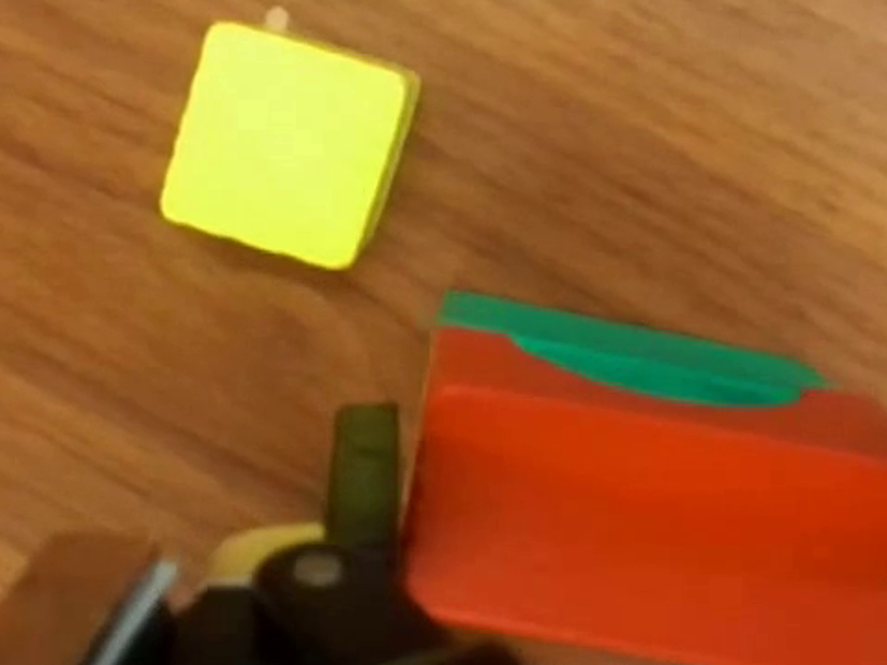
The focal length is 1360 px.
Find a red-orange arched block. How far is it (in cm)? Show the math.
Position in the image: (630, 523)
Edge pixels: (646, 654), (689, 404)
Apparent size = √((689 - 646)² + (654 - 404)²) = 254 px
Physical size ≈ 3.0 cm
Depth = focal length × physical size / apparent size = 1360 × 3.0 / 254 = 16.1 cm
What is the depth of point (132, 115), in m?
0.222
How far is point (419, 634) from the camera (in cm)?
10.8
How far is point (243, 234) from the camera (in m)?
0.195
